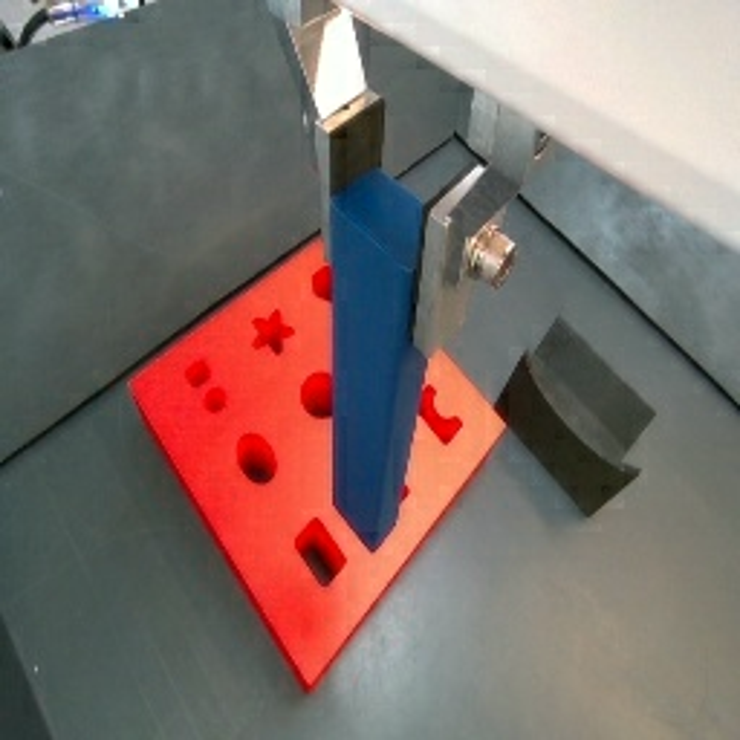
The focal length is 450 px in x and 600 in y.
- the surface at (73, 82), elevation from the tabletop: 0.142 metres
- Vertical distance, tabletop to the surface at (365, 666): 0.000 metres
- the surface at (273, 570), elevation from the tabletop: 0.048 metres
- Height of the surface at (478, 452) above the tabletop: 0.047 metres
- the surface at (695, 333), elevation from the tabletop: 0.020 metres
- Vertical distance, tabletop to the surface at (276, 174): 0.052 metres
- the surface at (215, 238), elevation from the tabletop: 0.040 metres
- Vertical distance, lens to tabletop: 0.381 metres
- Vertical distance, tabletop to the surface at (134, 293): 0.039 metres
